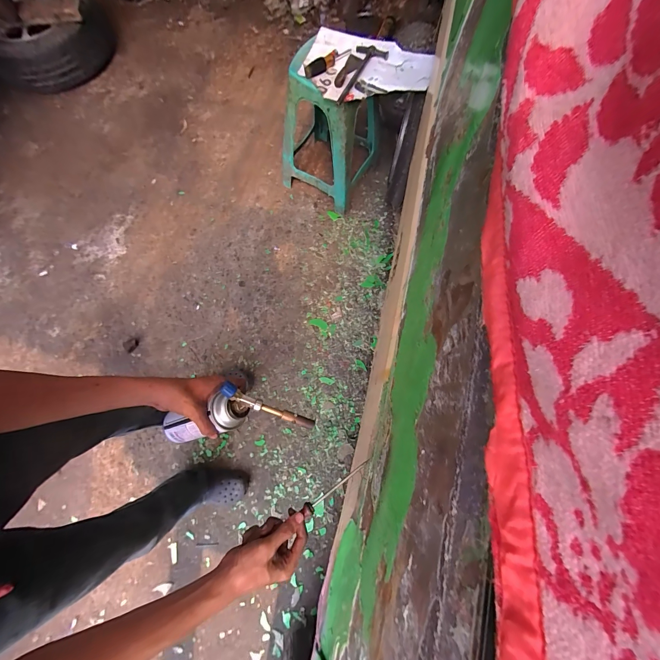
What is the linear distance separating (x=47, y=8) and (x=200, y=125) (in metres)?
0.801

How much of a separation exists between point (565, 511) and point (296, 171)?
134.1 cm

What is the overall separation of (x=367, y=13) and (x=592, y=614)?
7.515ft

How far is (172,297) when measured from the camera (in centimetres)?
122.5

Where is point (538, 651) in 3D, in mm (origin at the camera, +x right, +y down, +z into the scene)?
(87, 134, 124)

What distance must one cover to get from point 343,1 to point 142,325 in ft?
6.386

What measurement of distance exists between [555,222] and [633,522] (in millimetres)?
148

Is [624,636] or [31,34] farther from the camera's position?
[31,34]

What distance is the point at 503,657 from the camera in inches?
5.19

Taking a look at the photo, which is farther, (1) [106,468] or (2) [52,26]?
(2) [52,26]

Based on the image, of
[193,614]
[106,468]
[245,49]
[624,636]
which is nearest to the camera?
[624,636]

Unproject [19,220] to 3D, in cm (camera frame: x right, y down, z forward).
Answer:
(-134.3, -47.3, 128.6)

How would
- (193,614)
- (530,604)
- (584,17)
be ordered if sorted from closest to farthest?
(530,604) → (584,17) → (193,614)

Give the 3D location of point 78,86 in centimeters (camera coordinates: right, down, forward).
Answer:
(-127.9, -124.0, 151.2)

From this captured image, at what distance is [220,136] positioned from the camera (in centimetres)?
138.3

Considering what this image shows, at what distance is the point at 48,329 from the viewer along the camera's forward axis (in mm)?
1177

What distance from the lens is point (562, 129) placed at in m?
0.183

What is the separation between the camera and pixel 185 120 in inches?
55.81

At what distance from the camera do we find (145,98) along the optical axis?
1502 mm

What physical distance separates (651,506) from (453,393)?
0.151 m

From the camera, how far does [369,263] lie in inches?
49.45

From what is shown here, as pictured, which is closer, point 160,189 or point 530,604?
point 530,604

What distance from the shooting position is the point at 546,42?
0.202 metres
